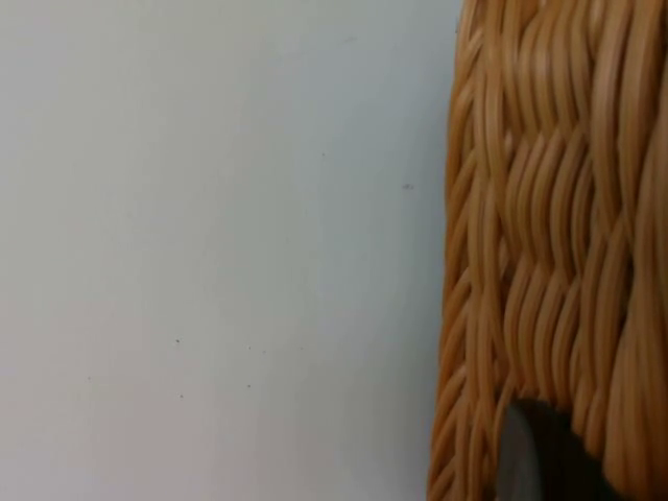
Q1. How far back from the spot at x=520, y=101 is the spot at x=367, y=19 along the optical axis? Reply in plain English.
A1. by 140 millimetres

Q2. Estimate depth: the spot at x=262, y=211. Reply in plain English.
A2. Roughly 248 millimetres from the viewpoint.

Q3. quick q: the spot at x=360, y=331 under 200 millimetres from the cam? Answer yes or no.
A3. No

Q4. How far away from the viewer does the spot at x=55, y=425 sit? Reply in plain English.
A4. Somewhere near 213 millimetres.

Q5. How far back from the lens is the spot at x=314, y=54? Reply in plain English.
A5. Its depth is about 254 millimetres.

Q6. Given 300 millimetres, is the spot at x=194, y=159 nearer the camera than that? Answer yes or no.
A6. Yes

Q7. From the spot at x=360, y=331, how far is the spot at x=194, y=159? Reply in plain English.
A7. approx 106 millimetres

